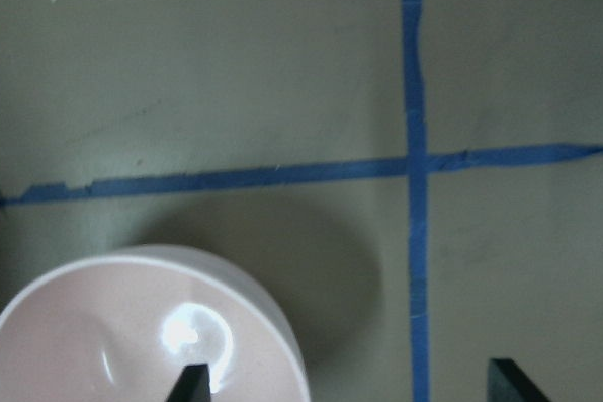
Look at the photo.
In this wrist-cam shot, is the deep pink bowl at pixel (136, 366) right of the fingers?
no
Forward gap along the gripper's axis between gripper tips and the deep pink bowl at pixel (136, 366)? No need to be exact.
about 109 mm
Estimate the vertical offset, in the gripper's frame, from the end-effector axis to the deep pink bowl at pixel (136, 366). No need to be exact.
down: 46 mm
